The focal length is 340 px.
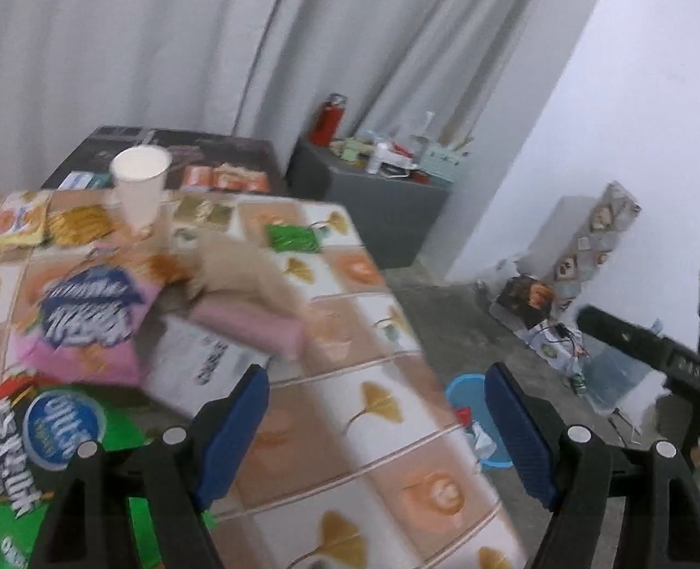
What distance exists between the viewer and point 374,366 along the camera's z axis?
0.335 m

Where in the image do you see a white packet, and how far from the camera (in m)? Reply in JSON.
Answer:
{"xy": [202, 356], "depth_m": 0.240}

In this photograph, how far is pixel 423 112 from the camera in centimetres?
115.4

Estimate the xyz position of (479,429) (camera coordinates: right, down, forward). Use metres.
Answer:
(0.334, 0.383, 0.772)

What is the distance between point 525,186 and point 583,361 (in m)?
0.855

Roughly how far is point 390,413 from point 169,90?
1.049 meters

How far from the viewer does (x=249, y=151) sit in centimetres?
79.3

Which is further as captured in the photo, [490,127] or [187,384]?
[490,127]

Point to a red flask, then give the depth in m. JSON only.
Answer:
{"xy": [330, 119], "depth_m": 1.065}

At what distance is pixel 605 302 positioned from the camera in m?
1.276

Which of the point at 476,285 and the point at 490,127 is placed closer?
the point at 490,127

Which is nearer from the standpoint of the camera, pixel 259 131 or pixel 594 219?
pixel 259 131

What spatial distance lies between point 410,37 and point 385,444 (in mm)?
1353

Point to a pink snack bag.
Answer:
[88, 318]

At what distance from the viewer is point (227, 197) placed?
467 mm

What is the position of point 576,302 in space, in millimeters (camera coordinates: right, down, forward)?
(1126, 92, 1397)

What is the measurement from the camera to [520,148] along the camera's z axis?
1101 millimetres

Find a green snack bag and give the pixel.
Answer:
(34,454)

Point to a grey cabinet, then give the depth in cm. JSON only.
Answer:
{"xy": [376, 198], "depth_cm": 109.1}

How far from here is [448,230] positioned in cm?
143.5

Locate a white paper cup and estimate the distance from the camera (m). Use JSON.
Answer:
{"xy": [140, 182], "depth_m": 0.307}

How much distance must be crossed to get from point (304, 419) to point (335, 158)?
3.077 feet

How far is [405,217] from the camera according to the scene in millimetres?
1232
